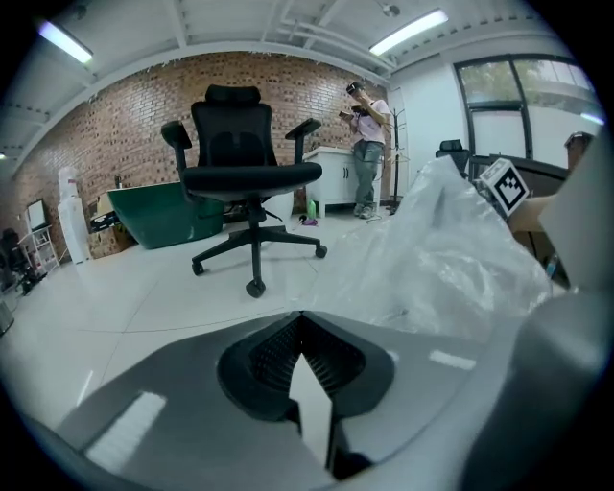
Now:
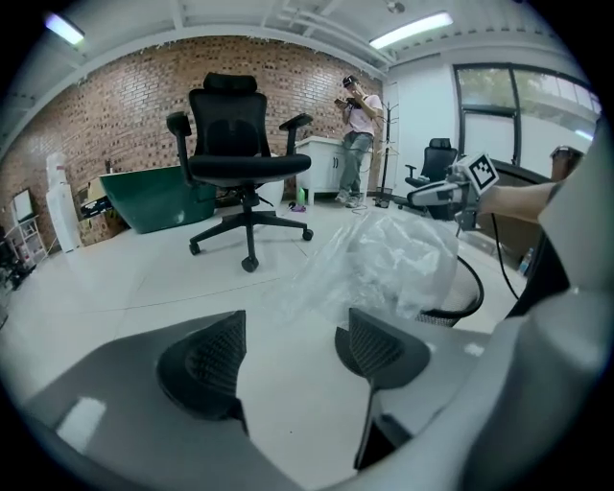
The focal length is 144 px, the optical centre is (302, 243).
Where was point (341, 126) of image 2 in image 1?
[348, 135]
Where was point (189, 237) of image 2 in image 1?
[192, 255]
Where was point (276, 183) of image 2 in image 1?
[285, 196]
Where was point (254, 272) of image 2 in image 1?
[260, 298]
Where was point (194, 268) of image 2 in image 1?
[197, 289]
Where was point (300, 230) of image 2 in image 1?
[313, 246]
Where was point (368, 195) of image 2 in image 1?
[381, 204]
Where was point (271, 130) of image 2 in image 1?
[279, 144]
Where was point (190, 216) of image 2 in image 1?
[199, 232]
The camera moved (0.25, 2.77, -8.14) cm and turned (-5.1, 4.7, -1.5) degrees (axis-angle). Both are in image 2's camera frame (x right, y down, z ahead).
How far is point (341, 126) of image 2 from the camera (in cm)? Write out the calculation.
In image 1: (348, 135)
Lens distortion: too large to triangulate
Depth by eye ≈ 188.9 cm
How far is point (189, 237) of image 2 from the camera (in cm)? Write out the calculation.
In image 1: (192, 255)
Lens distortion: too large to triangulate
Depth by eye ≈ 89.8 cm
